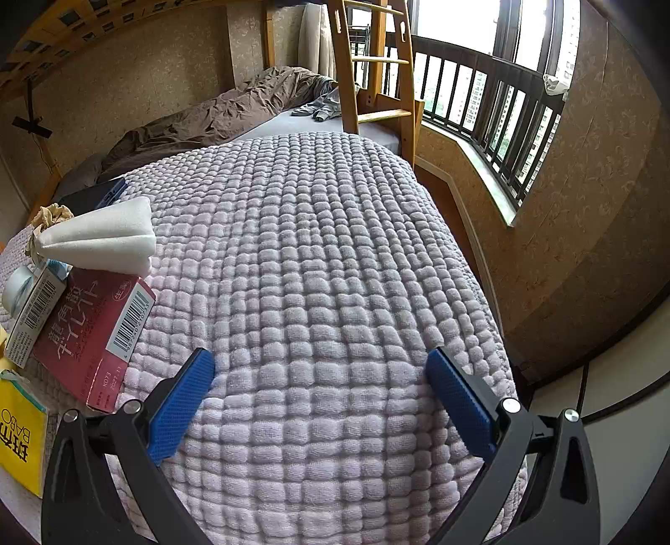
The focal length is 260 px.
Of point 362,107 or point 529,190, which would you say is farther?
point 362,107

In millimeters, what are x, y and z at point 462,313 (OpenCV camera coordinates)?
(73, 16, 123)

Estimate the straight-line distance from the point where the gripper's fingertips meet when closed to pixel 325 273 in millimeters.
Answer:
42

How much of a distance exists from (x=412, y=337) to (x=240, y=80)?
2415mm

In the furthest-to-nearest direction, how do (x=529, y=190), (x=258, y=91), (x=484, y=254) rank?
(x=258, y=91) > (x=484, y=254) > (x=529, y=190)

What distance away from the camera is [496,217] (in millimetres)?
1027

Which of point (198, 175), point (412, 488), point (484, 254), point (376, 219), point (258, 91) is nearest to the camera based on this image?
point (412, 488)

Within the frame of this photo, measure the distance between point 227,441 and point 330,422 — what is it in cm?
4.4

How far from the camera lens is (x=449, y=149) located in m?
1.43

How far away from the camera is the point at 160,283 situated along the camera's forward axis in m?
0.13

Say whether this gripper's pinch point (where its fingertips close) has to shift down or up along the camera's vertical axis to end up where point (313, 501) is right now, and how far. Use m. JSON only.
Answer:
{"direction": "down", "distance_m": 0.049}

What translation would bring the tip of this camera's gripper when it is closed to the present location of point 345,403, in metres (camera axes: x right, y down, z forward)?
(0.008, 0.013, -0.029)

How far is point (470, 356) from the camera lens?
0.357 feet

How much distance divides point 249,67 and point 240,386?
2.44 m

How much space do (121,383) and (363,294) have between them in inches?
5.41

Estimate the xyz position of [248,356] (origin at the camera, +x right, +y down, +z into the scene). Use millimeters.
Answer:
(-35, 33, 112)

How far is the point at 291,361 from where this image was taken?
0.11m

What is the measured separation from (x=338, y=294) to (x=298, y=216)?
6.5cm

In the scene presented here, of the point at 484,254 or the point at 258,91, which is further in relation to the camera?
the point at 258,91

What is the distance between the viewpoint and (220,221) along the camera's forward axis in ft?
0.54

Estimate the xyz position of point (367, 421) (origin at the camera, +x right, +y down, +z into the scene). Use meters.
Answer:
(0.017, 0.056, 0.095)

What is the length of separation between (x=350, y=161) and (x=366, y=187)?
0.04 metres

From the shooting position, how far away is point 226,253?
0.15 metres

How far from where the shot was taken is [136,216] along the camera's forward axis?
0.349 ft

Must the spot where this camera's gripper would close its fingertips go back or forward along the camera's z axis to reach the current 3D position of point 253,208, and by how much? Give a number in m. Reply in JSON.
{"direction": "forward", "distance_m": 0.043}

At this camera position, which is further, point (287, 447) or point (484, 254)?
point (484, 254)

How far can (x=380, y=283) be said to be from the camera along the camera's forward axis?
0.14 meters
